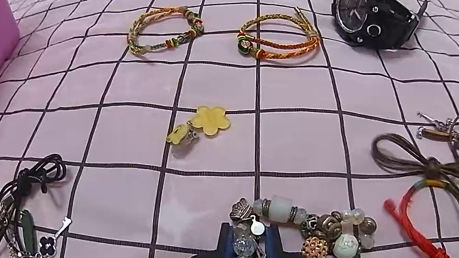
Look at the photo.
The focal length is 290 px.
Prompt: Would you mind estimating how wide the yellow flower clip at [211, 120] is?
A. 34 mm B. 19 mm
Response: B

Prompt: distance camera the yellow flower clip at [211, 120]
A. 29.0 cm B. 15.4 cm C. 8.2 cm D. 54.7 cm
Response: B

